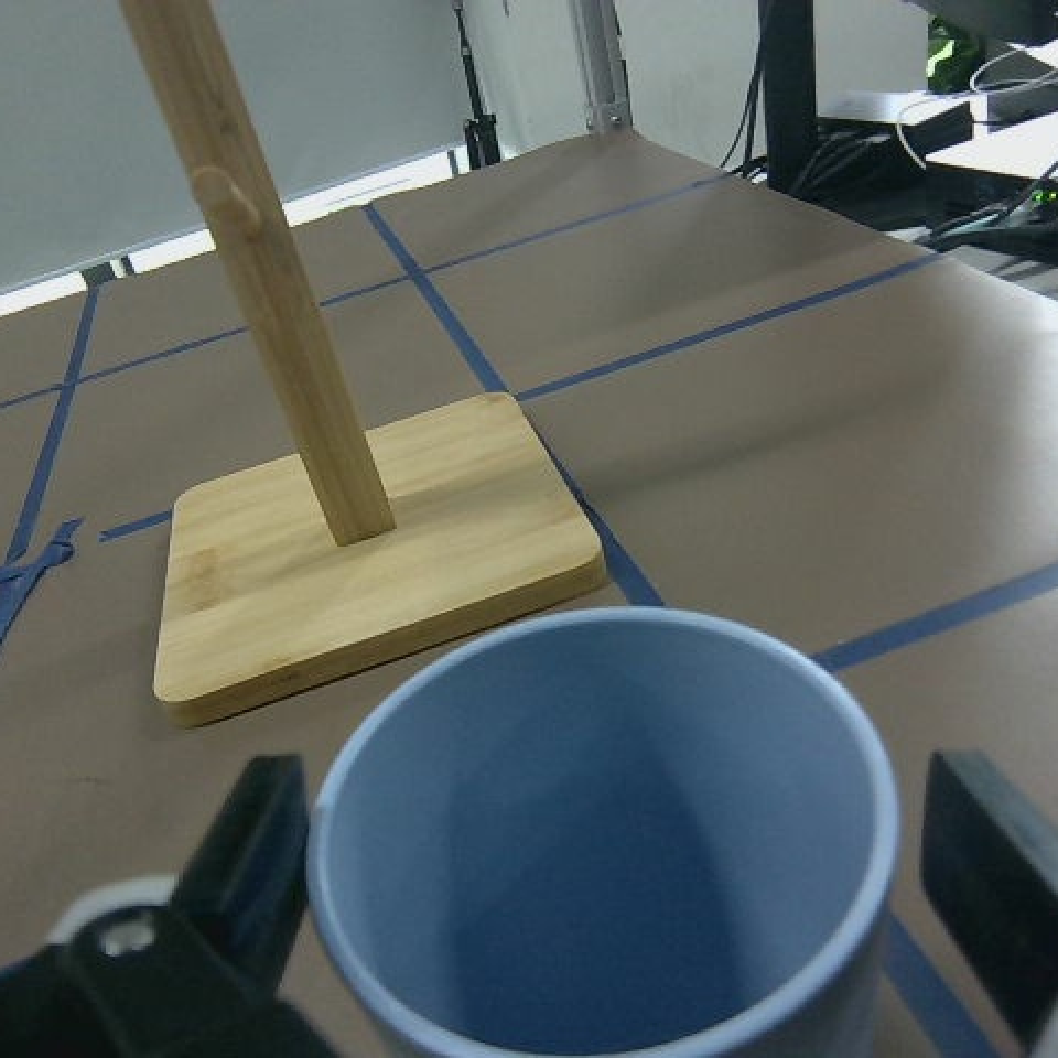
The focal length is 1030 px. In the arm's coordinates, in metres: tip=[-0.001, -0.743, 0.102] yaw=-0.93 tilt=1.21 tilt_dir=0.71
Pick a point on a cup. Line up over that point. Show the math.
Cup: pixel (605, 836)
Spot straight below the gripper: (657, 977)
Error right in the image ≈ -0.005 m
Error up in the image ≈ 0.010 m
Image right, in the arm's axes = (cos(yaw), sin(yaw)) = (cos(-0.93), sin(-0.93)) = (0.598, -0.802)
Image up, in the arm's axes = (-sin(yaw), cos(yaw)) = (0.802, 0.598)
Move = error right · image right + error up · image up = -0.005 · (0.598, -0.802) + 0.010 · (0.802, 0.598) = (0.005, 0.010) m
Goal = tip + move = (-0.001, -0.743) + (0.005, 0.010) = (0.004, -0.733) m
Distance to move = √(0.005² + 0.010²) = 0.011 m
Lined up already (within 0.02 m)? 0.011 < 0.02, so yes
